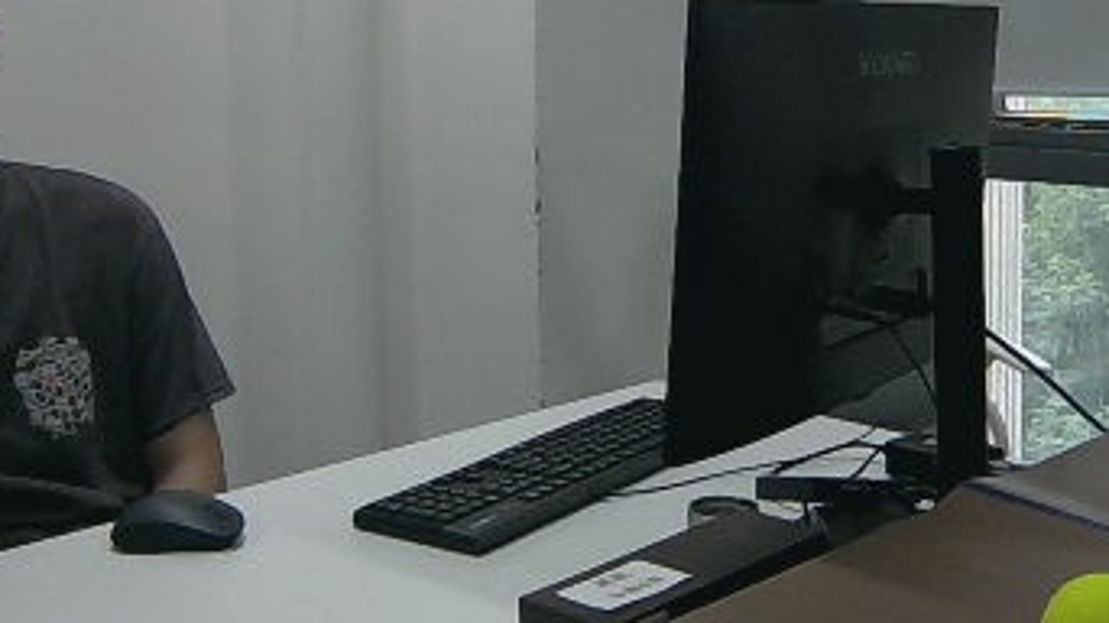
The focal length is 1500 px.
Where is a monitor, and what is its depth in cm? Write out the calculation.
Location: (822, 105)
Edges: (824, 409), (839, 1)
Size in the image = √((839 - 824)² + (409 - 1)²) = 408 px
Real size ≈ 31.3 cm
Distance from the camera = focal length × real size / size in the image = 1500 × 31.3 / 408 = 115.1 cm
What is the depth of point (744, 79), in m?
1.02
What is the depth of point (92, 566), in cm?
120.6
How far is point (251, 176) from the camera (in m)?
2.59
